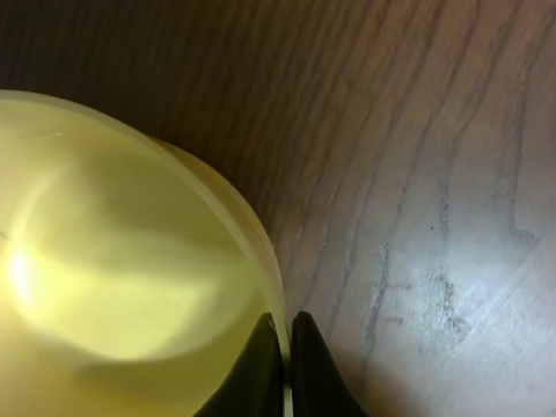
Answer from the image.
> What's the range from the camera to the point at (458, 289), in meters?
I'd estimate 0.120 meters.
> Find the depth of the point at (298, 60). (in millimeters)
The depth is 107 millimeters.
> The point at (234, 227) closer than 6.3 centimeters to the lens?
no
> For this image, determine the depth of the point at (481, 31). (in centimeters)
Roughly 10.0 centimeters from the viewpoint.
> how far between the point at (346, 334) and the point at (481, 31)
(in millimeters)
Close to 101 millimeters.
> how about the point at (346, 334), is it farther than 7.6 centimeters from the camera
yes
